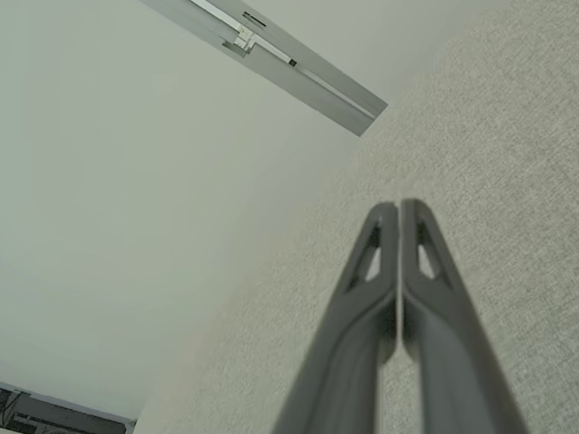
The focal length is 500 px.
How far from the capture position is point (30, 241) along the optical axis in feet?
3.320

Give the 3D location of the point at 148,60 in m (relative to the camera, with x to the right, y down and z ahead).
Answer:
(-0.209, -0.235, 0.772)

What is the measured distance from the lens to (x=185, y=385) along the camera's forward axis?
56.6cm

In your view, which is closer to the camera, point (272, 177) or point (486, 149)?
point (486, 149)

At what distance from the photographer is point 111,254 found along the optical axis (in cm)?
102.3

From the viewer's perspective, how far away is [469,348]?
0.067m

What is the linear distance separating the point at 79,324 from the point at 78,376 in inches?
7.20

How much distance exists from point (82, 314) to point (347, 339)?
1.159m

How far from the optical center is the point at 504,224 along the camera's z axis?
0.225 metres

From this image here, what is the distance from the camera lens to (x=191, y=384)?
0.544 m

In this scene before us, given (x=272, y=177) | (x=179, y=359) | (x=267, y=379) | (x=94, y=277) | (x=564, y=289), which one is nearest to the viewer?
(x=564, y=289)

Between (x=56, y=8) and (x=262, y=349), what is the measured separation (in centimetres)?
59.6

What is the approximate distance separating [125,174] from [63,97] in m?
0.157

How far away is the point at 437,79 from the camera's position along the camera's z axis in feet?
1.222

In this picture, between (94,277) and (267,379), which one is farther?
(94,277)

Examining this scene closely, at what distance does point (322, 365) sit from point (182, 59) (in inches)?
30.03

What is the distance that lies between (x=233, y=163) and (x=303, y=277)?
49.7 cm

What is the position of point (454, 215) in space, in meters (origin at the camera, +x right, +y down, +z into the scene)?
(0.090, 0.000, 0.263)

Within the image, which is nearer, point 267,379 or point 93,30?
point 267,379

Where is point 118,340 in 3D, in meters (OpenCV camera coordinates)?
(-0.364, 0.266, 1.179)

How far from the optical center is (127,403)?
1.328 m

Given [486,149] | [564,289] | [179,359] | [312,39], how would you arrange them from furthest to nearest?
[312,39] > [179,359] > [486,149] > [564,289]

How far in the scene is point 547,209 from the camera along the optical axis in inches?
8.09
